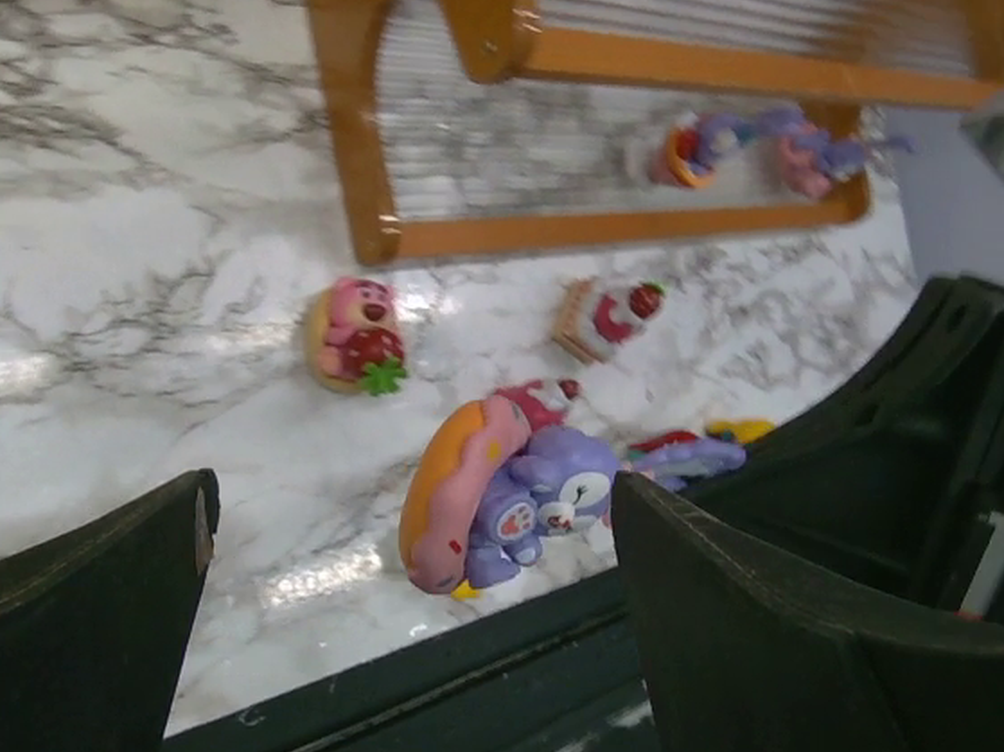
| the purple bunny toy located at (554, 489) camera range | 19.8 cm |
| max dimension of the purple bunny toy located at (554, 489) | 5.7 cm |
